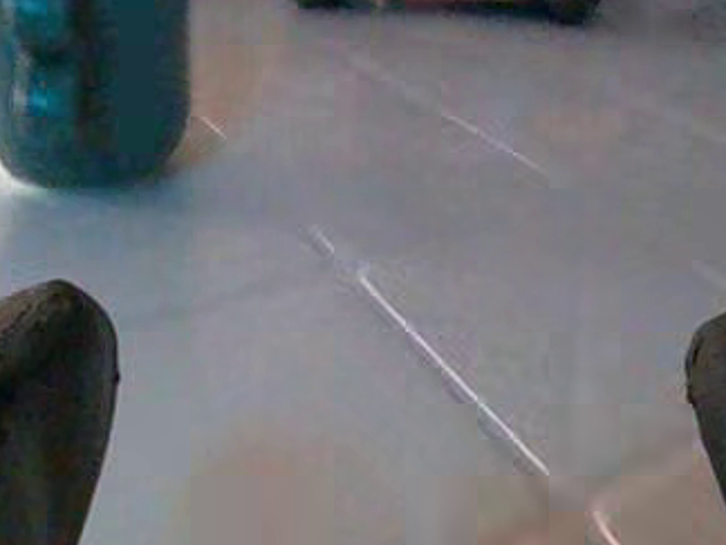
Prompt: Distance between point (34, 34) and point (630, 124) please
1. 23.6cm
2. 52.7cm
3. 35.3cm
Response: 1.

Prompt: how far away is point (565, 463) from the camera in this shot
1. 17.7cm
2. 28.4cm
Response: 1.

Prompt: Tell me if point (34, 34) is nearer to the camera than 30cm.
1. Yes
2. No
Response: 1.

